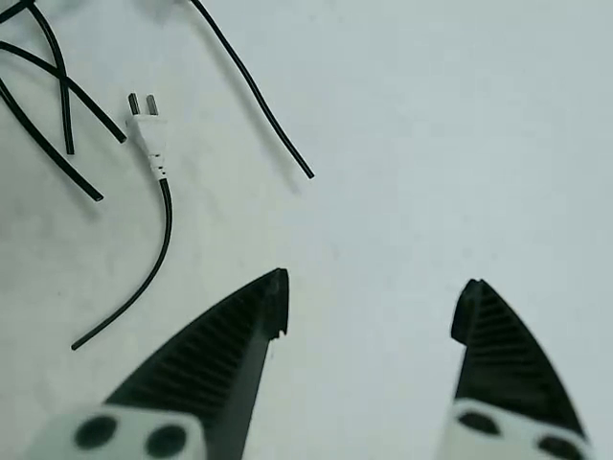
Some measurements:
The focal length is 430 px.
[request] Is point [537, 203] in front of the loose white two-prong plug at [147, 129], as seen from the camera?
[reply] No.
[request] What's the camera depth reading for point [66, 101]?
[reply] 269 mm, roughly.
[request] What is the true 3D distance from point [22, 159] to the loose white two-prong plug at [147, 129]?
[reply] Somewhere around 79 mm.
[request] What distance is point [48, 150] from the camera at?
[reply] Depth: 267 mm.
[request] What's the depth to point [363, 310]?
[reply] Around 303 mm.
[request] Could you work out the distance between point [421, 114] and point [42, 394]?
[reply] Around 309 mm.
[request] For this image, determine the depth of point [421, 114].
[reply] Somewhere near 306 mm.
